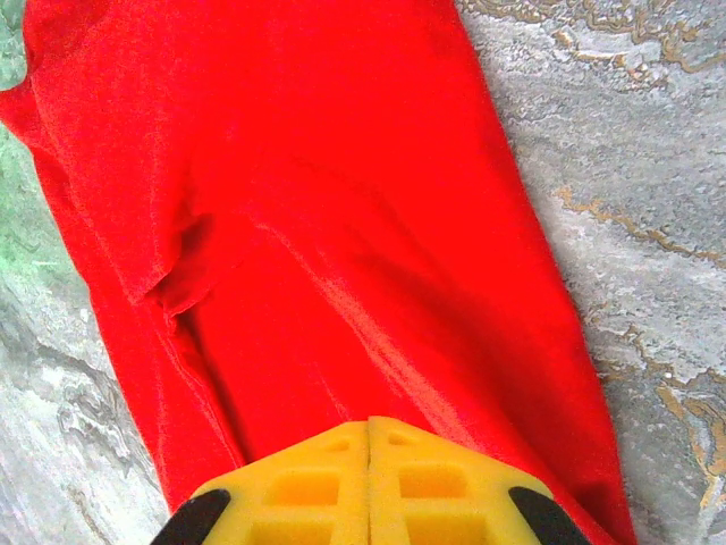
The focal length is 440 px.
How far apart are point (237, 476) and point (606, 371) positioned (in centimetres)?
11.6

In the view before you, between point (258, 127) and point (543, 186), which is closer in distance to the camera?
point (543, 186)

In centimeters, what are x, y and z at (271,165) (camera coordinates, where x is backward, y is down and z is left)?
(-18.5, -4.5, 3.9)

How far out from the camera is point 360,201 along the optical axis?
0.168m

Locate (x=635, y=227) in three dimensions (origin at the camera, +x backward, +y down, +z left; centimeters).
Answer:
(-12.8, -1.3, -7.9)

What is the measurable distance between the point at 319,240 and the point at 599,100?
104 millimetres

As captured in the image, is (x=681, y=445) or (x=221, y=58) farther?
(x=221, y=58)

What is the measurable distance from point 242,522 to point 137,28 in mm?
234

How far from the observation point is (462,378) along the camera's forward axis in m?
0.146

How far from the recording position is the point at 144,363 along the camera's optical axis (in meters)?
0.258

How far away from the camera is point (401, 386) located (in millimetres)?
161

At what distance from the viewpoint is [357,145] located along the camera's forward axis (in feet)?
0.550

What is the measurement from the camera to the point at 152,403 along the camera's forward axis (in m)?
0.255

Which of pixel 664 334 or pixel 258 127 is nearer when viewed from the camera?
pixel 664 334

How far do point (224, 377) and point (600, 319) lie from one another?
175mm

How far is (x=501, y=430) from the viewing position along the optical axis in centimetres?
13.9

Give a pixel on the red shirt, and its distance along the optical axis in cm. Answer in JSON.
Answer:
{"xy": [318, 227], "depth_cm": 17.3}

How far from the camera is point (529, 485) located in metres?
0.064
